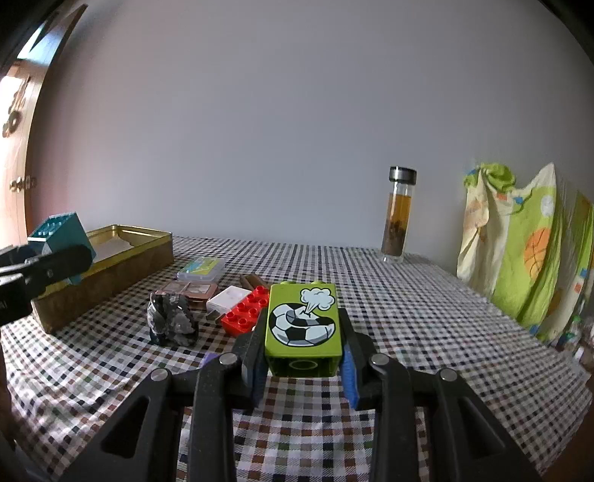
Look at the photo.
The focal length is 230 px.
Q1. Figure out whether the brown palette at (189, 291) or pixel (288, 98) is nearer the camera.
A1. the brown palette at (189, 291)

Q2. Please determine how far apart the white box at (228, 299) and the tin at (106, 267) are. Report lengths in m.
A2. 0.162 metres

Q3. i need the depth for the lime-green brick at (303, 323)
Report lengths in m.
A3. 0.095 metres

